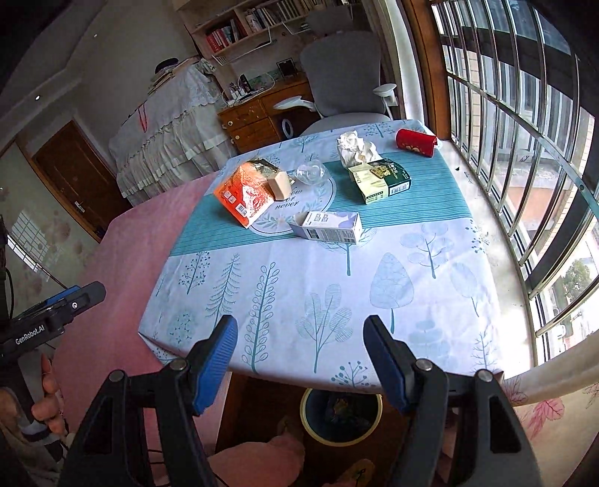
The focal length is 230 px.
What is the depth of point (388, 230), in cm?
33.1
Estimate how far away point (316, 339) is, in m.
0.274
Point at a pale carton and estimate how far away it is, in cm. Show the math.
Position in the image: (330, 225)
Edges: (324, 241), (325, 211)
Size in pixels = sqrt((325 - 324)^2 + (241 - 211)^2) = 30 px
True size: about 4.7 cm
Distance from the camera = focal length * true size / size in pixels = 230 * 4.7 / 30 = 36.0 cm
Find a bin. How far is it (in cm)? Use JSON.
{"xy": [341, 416], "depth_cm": 66.3}
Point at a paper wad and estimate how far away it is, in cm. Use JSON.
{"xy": [354, 149], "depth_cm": 40.4}
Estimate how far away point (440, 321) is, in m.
0.227
